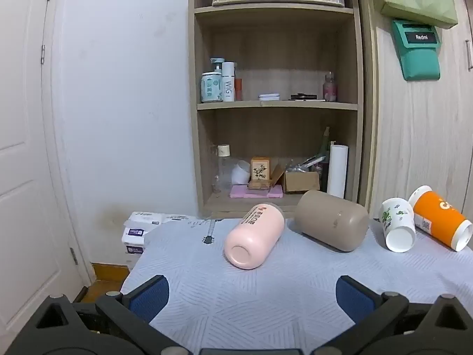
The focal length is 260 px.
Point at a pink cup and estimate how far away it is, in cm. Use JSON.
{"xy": [251, 241], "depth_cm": 33.2}
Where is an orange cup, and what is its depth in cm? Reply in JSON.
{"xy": [436, 216], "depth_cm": 39.0}
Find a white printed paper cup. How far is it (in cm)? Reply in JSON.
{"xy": [397, 214], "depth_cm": 38.0}
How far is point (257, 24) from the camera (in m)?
0.704
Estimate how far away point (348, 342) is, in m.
0.063
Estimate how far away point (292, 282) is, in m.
0.322
